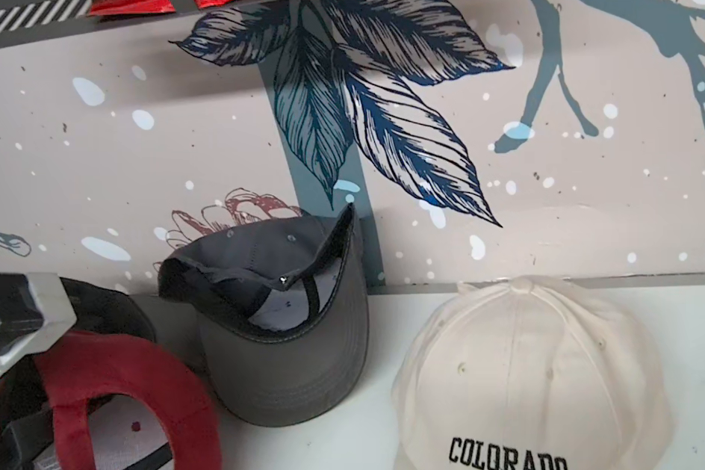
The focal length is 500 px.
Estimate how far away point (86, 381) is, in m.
0.33
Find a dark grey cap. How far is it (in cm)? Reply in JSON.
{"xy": [272, 278], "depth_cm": 53.6}
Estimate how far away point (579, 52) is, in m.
0.46
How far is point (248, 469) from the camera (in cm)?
42.0
